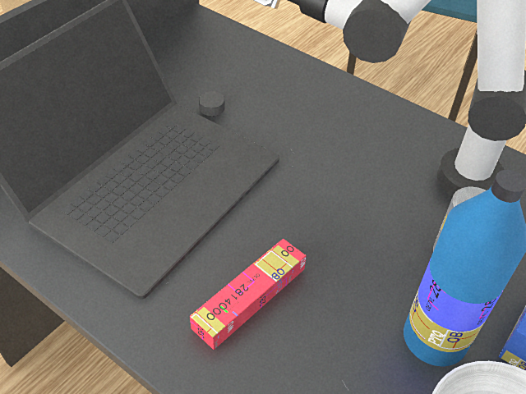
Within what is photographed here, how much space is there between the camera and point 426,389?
2.538 feet

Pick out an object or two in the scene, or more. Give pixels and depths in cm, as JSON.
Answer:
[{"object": "laptop", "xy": [115, 151], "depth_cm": 103.3}, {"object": "bottle", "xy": [468, 272], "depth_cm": 64.5}]

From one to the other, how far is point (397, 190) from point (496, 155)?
0.164m

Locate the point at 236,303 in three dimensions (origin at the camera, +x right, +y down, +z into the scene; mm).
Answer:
(-36, 143, 811)

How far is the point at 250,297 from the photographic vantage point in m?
0.818

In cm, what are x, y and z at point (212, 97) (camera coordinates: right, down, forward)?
(-9.4, -18.6, 112.3)

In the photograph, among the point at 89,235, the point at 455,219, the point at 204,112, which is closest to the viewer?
the point at 455,219

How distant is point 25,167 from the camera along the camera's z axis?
91.5 centimetres

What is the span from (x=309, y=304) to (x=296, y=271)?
0.052 m

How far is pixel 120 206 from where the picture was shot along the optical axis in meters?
0.950

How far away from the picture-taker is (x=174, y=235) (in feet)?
3.003

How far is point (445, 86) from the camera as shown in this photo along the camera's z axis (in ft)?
7.524

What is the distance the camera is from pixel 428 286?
2.353 ft

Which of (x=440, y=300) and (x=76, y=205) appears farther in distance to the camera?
(x=76, y=205)

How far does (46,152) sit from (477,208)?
25.55 inches

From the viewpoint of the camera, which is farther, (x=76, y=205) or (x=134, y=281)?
(x=76, y=205)

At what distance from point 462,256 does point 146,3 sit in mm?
902

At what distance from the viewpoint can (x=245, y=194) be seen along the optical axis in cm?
98.1
